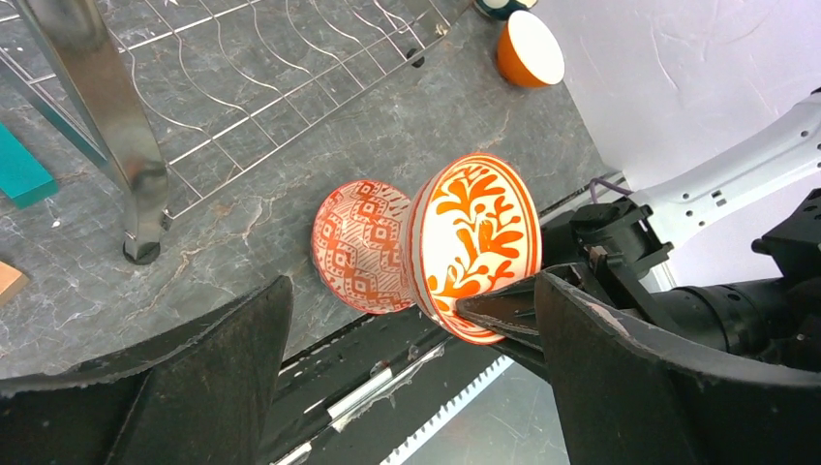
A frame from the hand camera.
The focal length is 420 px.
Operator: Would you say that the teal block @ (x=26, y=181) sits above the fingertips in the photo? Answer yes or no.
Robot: yes
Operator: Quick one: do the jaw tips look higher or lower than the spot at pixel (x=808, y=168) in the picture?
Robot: lower
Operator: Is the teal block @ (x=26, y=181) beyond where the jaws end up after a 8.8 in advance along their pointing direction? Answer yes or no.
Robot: no
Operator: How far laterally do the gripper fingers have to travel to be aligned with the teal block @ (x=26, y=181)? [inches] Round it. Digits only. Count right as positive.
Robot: -10
